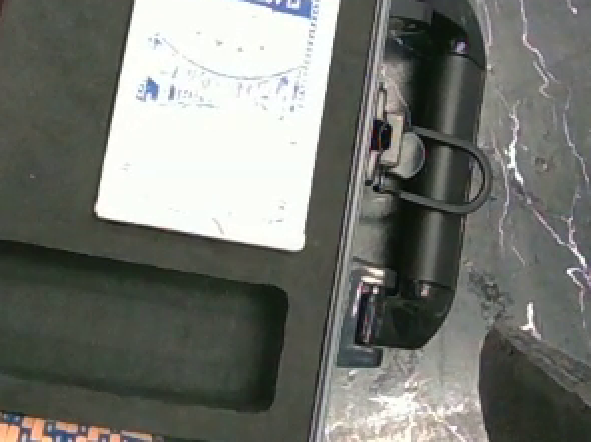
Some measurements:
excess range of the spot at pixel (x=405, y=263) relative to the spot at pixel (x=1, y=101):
67 millimeters
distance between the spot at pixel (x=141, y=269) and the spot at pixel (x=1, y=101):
71 millimeters
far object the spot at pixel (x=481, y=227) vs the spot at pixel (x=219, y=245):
the spot at pixel (x=481, y=227)
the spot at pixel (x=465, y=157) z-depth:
337 millimeters
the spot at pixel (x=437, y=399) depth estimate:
347 millimeters
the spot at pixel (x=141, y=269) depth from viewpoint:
289 millimeters
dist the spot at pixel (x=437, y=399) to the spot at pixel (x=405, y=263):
60 millimeters
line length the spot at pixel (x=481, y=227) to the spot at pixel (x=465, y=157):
36 millimeters
